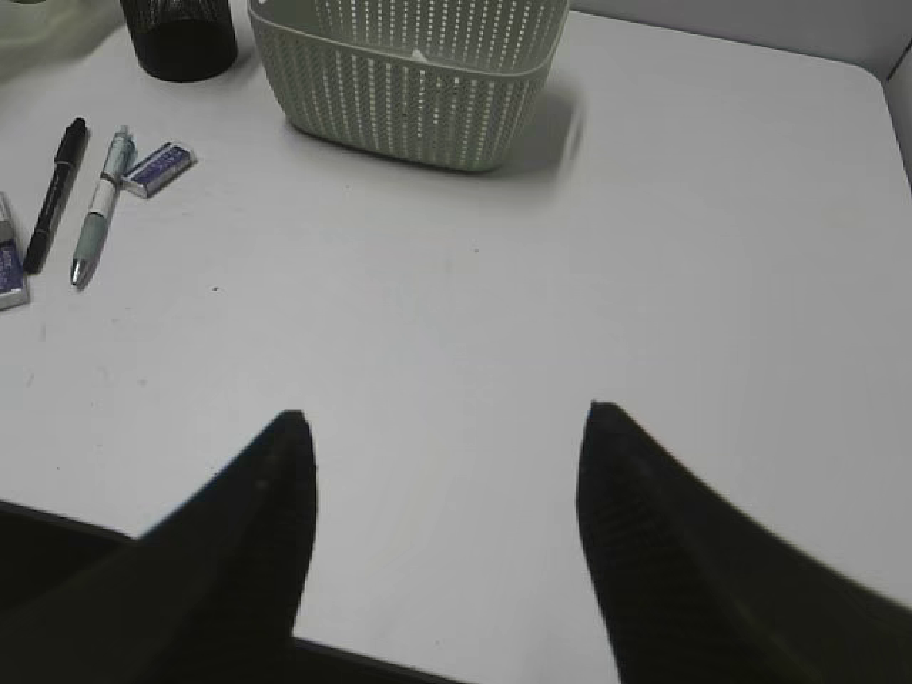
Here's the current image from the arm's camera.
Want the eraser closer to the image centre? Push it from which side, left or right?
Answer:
left
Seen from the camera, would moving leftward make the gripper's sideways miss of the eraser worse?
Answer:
no
